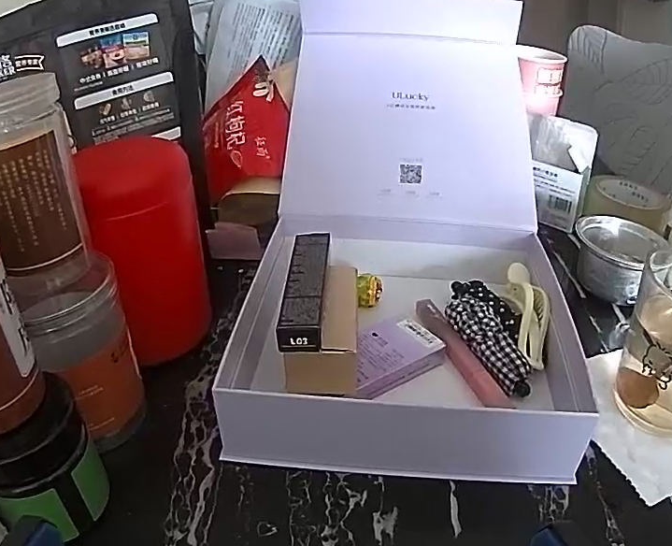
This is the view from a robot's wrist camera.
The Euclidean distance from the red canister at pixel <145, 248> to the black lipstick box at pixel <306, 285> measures 108mm.
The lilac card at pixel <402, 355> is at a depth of 392mm.
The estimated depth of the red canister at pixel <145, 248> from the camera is 360mm.
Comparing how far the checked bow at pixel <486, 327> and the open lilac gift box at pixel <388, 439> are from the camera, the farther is the checked bow.
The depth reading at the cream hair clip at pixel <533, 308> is 420mm.
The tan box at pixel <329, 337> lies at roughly 347mm from the camera.
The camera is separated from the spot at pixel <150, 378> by 399mm.
